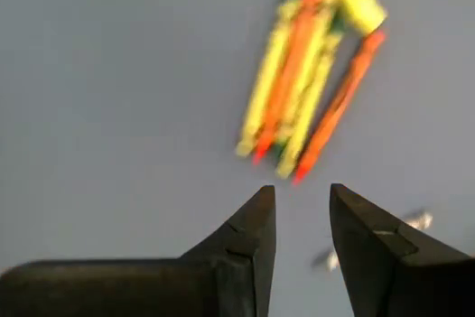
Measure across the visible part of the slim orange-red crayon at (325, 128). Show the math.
Real size ≈ 9.6 cm
Edges: (296, 183), (378, 30)
Size in pixels = √((378 − 296)² + (183 − 30)²) = 174 px
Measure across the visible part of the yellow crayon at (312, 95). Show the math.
Real size ≈ 8.9 cm
Edges: (283, 177), (339, 22)
Size in pixels = √((339 − 283)² + (177 − 22)²) = 165 px
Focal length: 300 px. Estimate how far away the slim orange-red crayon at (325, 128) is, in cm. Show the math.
Distance from the camera = focal length × real size / size in pixels = 300 × 9.6 / 174 = 16.6 cm
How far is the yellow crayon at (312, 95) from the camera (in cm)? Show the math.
Distance from the camera = focal length × real size / size in pixels = 300 × 8.9 / 165 = 16.2 cm
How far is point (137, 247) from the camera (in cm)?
17.1
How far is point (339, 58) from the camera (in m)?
0.160
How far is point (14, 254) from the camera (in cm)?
15.6
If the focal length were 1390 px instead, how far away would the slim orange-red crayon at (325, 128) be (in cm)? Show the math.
Distance from the camera = focal length × real size / size in pixels = 1390 × 9.6 / 174 = 76.7 cm
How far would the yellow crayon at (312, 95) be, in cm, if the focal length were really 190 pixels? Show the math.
Distance from the camera = focal length × real size / size in pixels = 190 × 8.9 / 165 = 10.2 cm
